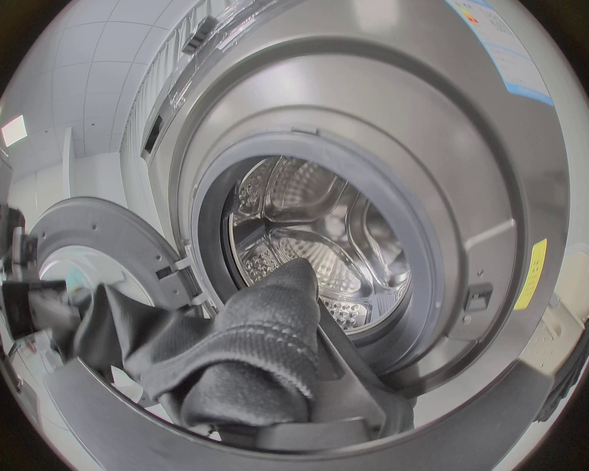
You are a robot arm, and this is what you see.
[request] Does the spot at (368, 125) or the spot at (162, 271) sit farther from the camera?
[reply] the spot at (162, 271)
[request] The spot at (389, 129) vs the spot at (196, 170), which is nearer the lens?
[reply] the spot at (389, 129)
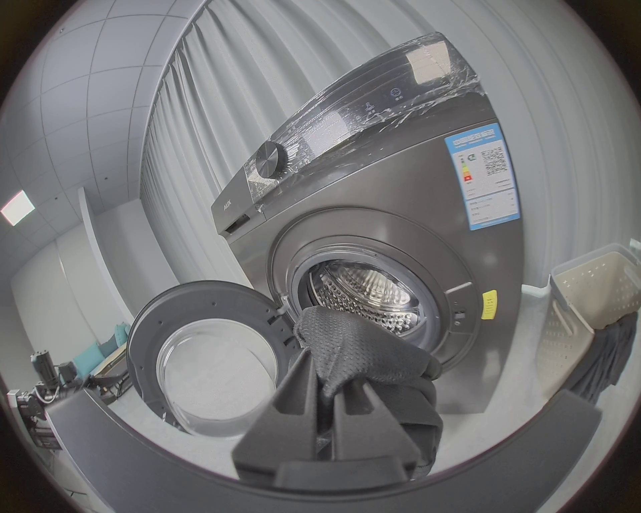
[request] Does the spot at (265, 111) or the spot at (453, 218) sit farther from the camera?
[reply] the spot at (265, 111)
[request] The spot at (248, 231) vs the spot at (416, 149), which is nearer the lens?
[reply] the spot at (416, 149)
